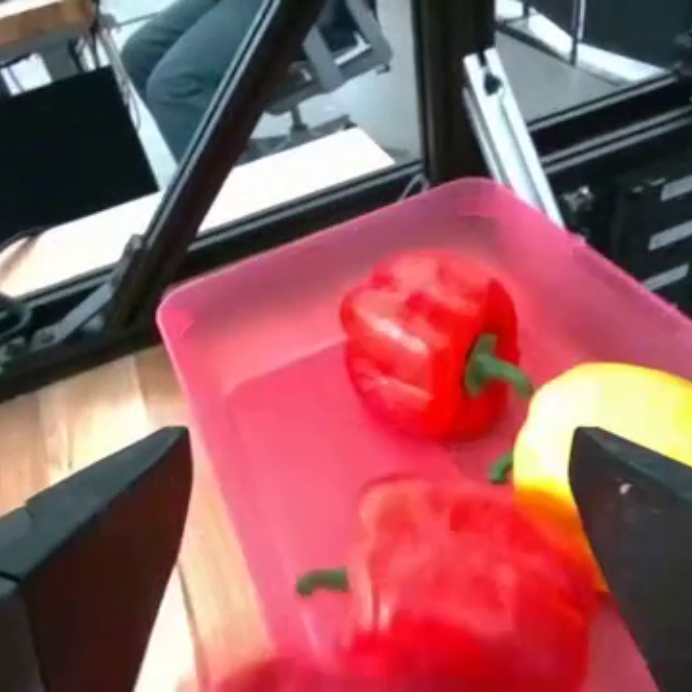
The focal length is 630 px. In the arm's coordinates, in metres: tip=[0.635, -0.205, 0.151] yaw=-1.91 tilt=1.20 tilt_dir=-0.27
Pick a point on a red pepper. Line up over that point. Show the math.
Red pepper: pixel (452, 579)
Going straight down, the gripper lands at: (430, 662)
Error right in the image ~ 0.010 m
Error up in the image ~ 0.020 m
Image right, in the arm's axes = (cos(yaw), sin(yaw)) = (cos(-1.91), sin(-1.91)) = (-0.333, -0.943)
Image up, in the arm's axes = (-sin(yaw), cos(yaw)) = (0.943, -0.333)
Move = error right * image right + error up * image up = 0.010 * (-0.333, -0.943) + 0.020 * (0.943, -0.333) = (0.016, -0.016) m
New position = tip + move = (0.635, -0.205) + (0.016, -0.016) = (0.651, -0.221) m
Length of the move = sqrt(0.016**2 + (-0.016)**2) = 0.023 m
Lined up to begin with (within 0.02 m)? 0.023 >= 0.02, so no
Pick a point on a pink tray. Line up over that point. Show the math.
Pink tray: pixel (291, 412)
Going straight down, the gripper lands at: (430, 662)
Error right in the image ~ -0.058 m
Error up in the image ~ 0.150 m
Image right, in the arm's axes = (cos(yaw), sin(yaw)) = (cos(-1.91), sin(-1.91)) = (-0.333, -0.943)
Image up, in the arm's axes = (-sin(yaw), cos(yaw)) = (0.943, -0.333)
Move = error right * image right + error up * image up = -0.058 * (-0.333, -0.943) + 0.150 * (0.943, -0.333) = (0.161, 0.005) m
New position = tip + move = (0.635, -0.205) + (0.161, 0.005) = (0.796, -0.200) m
Length of the move = sqrt(0.161**2 + 0.005**2) = 0.161 m
Lined up to begin with (within 0.02 m)? 0.161 >= 0.02, so no
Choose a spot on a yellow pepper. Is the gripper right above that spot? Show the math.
Yellow pepper: pixel (656, 410)
Going straight down, the gripper lands at: (430, 662)
Error right in the image ~ 0.084 m
Error up in the image ~ 0.071 m
Image right, in the arm's axes = (cos(yaw), sin(yaw)) = (cos(-1.91), sin(-1.91)) = (-0.333, -0.943)
Image up, in the arm's axes = (-sin(yaw), cos(yaw)) = (0.943, -0.333)
Move = error right * image right + error up * image up = 0.084 * (-0.333, -0.943) + 0.071 * (0.943, -0.333) = (0.039, -0.103) m
New position = tip + move = (0.635, -0.205) + (0.039, -0.103) = (0.674, -0.308) m
Length of the move = sqrt(0.039**2 + (-0.103)**2) = 0.110 m
Lined up (within 0.02 m)? 0.110 >= 0.02, so no
